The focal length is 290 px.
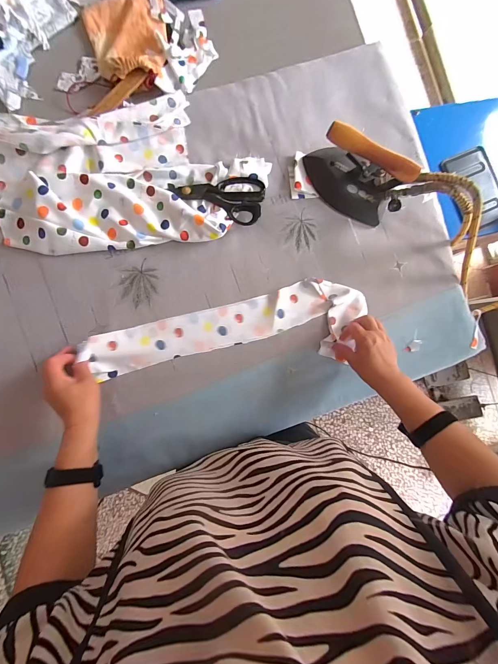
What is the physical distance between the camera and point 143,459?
53.4cm

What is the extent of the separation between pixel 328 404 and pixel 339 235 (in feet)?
1.161

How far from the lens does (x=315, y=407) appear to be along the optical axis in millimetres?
582

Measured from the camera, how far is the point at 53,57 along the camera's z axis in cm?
57.5

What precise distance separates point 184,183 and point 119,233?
6.37 inches

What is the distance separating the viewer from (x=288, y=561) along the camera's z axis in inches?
8.69

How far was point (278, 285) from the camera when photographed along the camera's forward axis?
0.576 metres

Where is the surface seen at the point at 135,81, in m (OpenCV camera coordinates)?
(-0.225, -0.493, 0.559)

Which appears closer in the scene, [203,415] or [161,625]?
[161,625]

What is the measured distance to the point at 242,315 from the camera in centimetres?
56.8

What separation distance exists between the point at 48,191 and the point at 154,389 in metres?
0.410

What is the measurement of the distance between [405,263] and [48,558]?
76.5cm

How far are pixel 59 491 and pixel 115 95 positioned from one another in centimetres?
69.8

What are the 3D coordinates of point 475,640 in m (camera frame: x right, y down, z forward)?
(0.135, 0.184, 0.172)

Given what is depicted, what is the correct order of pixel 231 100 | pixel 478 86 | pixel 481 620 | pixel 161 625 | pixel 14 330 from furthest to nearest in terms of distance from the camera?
pixel 478 86 > pixel 231 100 > pixel 14 330 > pixel 161 625 > pixel 481 620

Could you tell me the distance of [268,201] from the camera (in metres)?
0.582

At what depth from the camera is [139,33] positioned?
0.565 m

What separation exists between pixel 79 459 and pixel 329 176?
66.8 cm

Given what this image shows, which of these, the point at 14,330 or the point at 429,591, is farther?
the point at 14,330

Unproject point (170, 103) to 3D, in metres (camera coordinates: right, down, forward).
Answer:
(-0.155, -0.452, 0.561)

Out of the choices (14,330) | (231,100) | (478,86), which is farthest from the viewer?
(478,86)

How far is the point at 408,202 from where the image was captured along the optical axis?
2.015 feet

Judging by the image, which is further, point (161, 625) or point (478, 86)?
point (478, 86)
